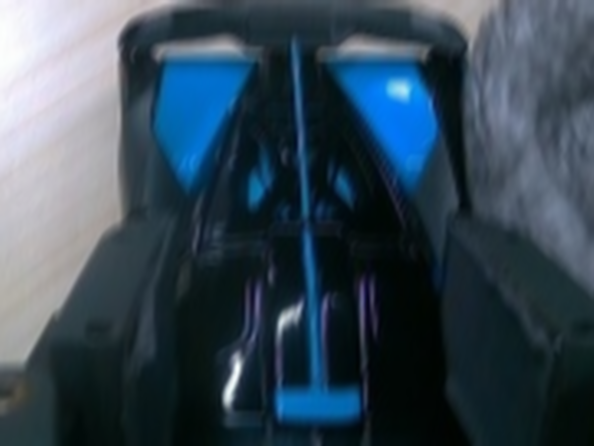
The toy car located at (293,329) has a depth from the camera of 3.5 inches.
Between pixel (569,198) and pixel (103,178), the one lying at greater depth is pixel (103,178).
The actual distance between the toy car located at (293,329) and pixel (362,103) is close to 2.0 inches.
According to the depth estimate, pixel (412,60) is 5.3 inches from the camera.
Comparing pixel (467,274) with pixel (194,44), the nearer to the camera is pixel (467,274).
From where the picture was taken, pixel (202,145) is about 4.7 inches away.
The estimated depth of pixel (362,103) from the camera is 5.0 inches.
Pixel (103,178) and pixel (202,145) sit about 1.9 inches from each other.
